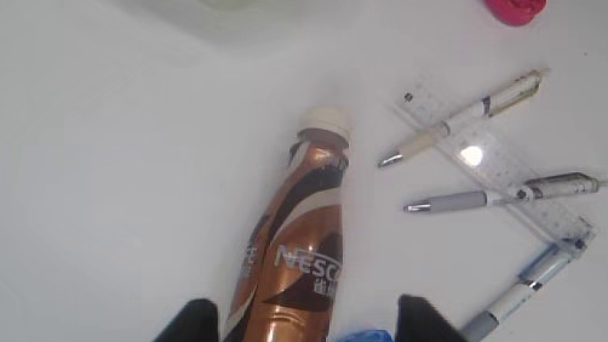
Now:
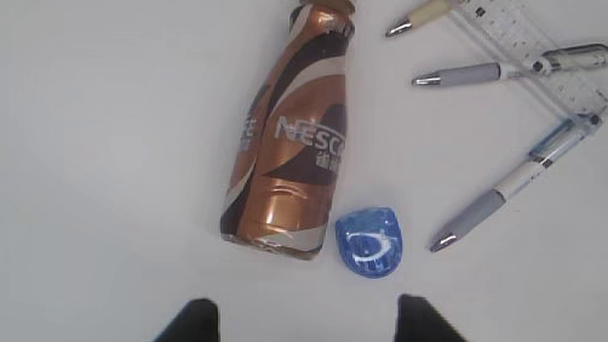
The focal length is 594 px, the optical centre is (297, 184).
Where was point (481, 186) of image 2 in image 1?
[475, 307]
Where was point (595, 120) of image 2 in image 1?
[579, 245]
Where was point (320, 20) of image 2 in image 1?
[317, 156]
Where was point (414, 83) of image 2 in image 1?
[406, 209]
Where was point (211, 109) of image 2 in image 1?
[215, 235]
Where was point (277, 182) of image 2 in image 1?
[277, 309]
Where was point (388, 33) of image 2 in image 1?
[380, 163]
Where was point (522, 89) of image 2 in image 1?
[508, 214]
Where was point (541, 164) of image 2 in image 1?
[531, 287]
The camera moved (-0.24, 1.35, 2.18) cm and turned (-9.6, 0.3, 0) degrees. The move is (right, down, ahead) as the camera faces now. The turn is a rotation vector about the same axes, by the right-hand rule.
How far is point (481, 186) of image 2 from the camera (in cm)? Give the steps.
Match in image 1: (475, 307)
Lens distortion: small
Corrected for the turn = (475, 307) rotated by (9.6, -0.3, 0) degrees = (468, 206)
Shift in y = 206 - 186 = 20 px
Pixels from centre = 206 - 184 = 22 px
Depth = (focal length * move down - pixels from centre * move ahead) / shift = (594 * 1.35 - 22 * 2.18) / 20 = (801.9 - 47.96) / 20 = 753.94 / 20 = 37.7 cm
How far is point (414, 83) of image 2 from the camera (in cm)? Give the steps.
Match in image 1: (406, 209)
Lens distortion: small
Corrected for the turn = (406, 209) rotated by (9.6, -0.3, 0) degrees = (404, 109)
Shift in y = 109 - 83 = 26 px
Pixels from centre = 109 - 184 = -75 px
Depth = (focal length * move down - pixels from centre * move ahead) / shift = (594 * 1.35 - (-75) * 2.18) / 26 = (801.9 - (-163.5)) / 26 = 965.4 / 26 = 37.1 cm
